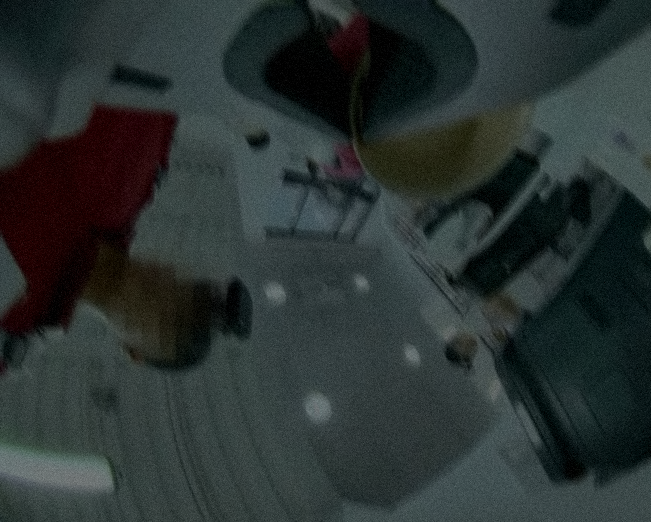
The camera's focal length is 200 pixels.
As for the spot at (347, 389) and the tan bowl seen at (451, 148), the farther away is the spot at (347, 389).
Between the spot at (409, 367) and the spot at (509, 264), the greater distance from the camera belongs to the spot at (409, 367).
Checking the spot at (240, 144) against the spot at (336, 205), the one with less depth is the spot at (240, 144).
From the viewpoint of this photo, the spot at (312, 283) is 15.9 feet away.
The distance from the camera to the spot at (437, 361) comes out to 14.7 feet.
